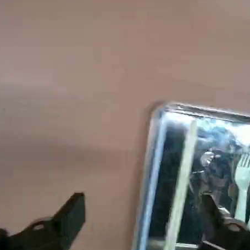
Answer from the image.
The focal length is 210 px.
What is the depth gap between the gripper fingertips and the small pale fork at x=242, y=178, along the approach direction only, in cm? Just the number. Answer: 17
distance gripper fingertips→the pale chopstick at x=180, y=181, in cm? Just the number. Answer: 17
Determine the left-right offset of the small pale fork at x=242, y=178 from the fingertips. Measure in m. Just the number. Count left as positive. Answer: -0.14
